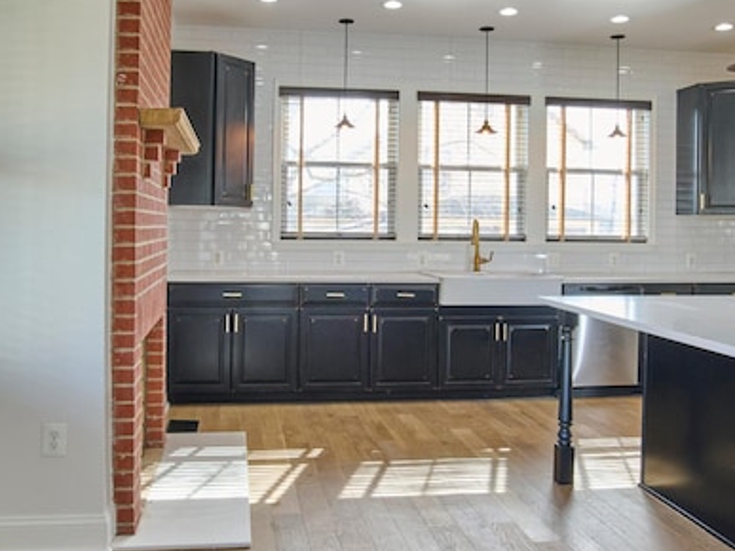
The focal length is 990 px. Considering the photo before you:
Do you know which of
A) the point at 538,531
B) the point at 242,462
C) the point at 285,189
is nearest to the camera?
the point at 538,531

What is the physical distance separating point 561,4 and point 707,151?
6.12 feet

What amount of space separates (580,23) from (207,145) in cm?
272

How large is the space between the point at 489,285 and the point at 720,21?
2423mm

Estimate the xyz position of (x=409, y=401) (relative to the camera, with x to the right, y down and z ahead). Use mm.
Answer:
(295, 892, 6952)

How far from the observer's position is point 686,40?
742 cm

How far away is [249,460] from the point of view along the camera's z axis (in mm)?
5088

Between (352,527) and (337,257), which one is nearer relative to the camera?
(352,527)

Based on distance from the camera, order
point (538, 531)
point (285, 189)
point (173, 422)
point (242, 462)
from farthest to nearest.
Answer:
point (285, 189)
point (173, 422)
point (242, 462)
point (538, 531)

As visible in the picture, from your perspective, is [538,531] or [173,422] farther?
[173,422]

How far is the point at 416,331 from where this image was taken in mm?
6915

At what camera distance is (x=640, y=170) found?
7850 millimetres

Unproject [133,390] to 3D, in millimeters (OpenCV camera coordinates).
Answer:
(-882, 437, 3800)

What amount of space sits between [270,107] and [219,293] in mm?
1503

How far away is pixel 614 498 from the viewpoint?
433 cm

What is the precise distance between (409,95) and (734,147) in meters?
2.49

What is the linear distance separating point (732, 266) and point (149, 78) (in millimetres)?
5314

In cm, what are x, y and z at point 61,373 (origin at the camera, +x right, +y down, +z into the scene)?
(-108, 35, 357)

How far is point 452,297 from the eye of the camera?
6.89 meters

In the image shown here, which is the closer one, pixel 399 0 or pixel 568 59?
pixel 399 0

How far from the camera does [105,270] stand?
360 centimetres

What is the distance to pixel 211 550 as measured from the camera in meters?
3.64

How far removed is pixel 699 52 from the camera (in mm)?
7823
